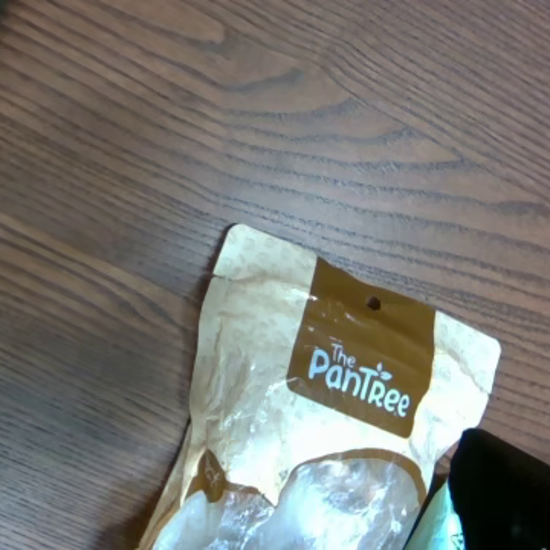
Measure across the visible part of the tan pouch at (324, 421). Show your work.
Physical size ≈ 12.5 cm
Endpoints: (192, 386), (443, 453)
Size in pixels = √((443 - 192)² + (453 - 386)²) = 260 px
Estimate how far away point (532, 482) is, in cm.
7.3
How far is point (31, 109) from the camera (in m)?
0.223
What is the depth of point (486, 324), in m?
0.253
